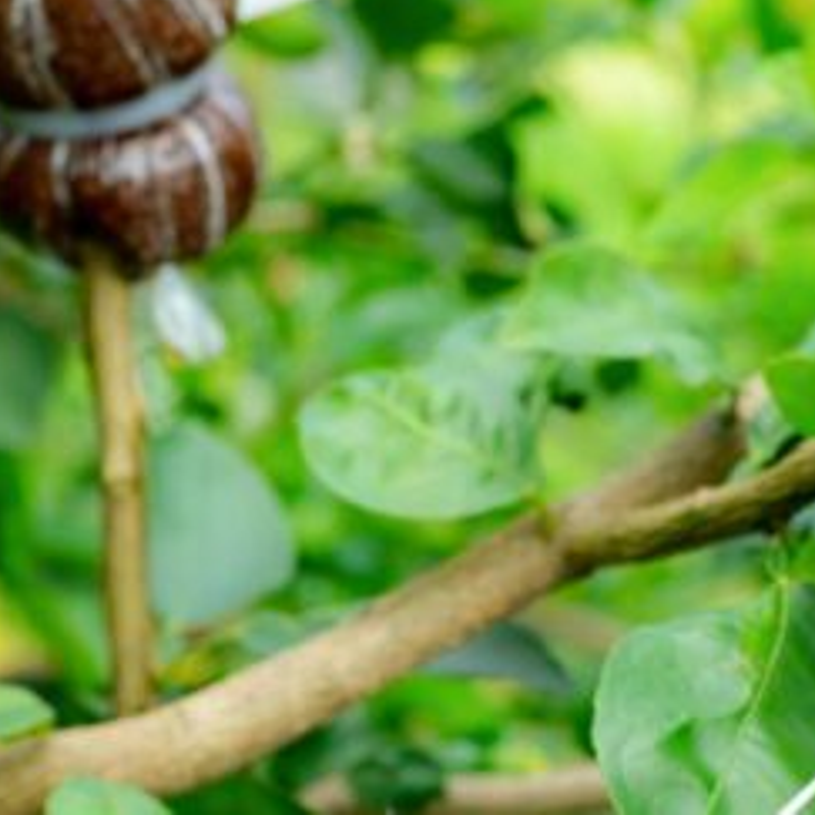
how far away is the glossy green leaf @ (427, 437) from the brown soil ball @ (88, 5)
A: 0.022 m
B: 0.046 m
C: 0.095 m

C

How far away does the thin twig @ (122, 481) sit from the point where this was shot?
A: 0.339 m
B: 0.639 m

B

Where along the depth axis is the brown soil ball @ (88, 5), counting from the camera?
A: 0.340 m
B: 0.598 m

B

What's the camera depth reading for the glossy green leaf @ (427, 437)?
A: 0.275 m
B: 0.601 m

B

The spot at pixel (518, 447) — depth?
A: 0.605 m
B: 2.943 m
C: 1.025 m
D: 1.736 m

A

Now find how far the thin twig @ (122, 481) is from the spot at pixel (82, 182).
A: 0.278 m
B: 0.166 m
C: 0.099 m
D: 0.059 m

D

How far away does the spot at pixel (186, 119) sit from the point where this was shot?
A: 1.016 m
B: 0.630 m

B

